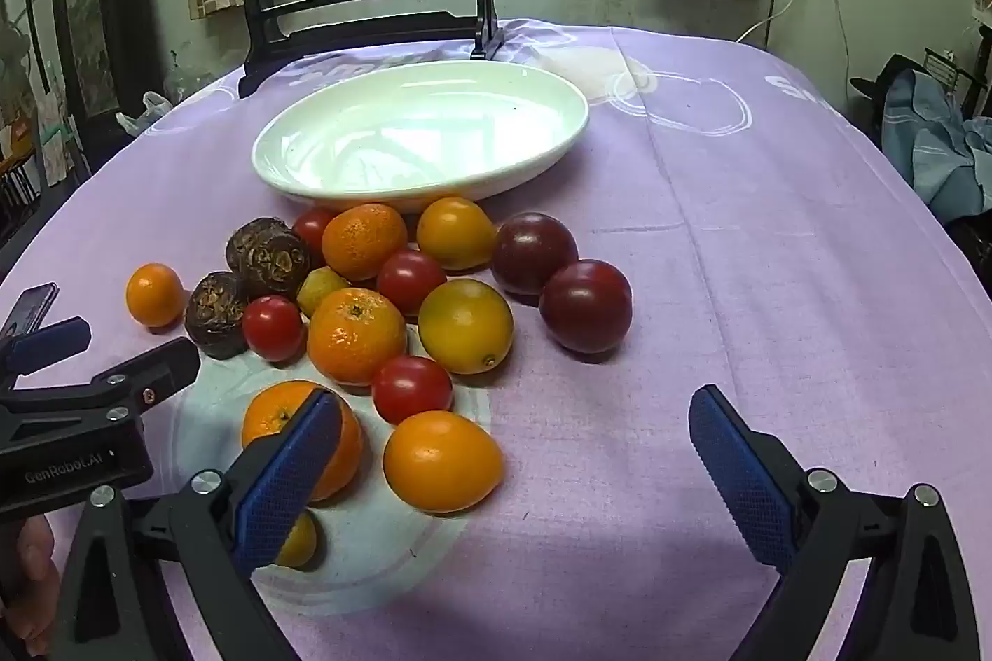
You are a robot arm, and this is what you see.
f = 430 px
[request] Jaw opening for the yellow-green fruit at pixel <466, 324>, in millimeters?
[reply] I'd estimate 38 millimeters.
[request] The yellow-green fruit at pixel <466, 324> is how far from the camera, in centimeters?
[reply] It's about 16 centimeters away.
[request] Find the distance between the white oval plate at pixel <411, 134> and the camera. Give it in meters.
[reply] Estimated at 0.33 meters.
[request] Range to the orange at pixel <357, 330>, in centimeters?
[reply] I'd say 16 centimeters.
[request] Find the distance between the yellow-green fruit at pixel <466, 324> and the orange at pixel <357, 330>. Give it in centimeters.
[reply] Approximately 4 centimeters.
